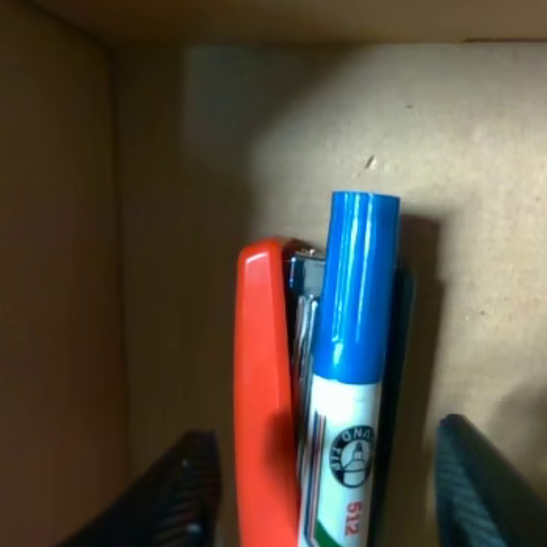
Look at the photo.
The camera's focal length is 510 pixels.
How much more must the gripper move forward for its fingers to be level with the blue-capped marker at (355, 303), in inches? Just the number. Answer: 0.7
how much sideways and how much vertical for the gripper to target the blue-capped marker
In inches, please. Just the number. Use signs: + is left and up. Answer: -0.3, +1.0
